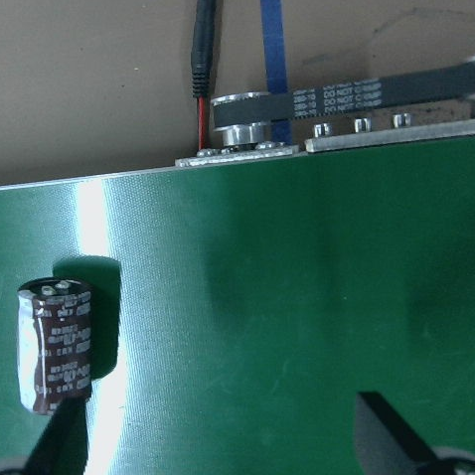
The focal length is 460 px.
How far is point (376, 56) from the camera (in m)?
0.223
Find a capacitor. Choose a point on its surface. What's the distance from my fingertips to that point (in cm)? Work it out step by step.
Where the fingertips would meet: pixel (217, 406), depth ≈ 16.0 cm
Capacitor: pixel (54, 316), depth ≈ 19.0 cm
Ahead = object depth − fingertip depth = 19.0 − 16.0 = 3.0 cm
Right of the fingertips ≈ -6.6 cm
Down from the fingertips ≈ -2.6 cm
Total distance = √(ahead² + right² + down²) = √(3.0² + (-6.6)² + (-2.6)²) = 7.7 cm
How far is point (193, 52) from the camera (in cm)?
23.4
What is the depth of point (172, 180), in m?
0.188
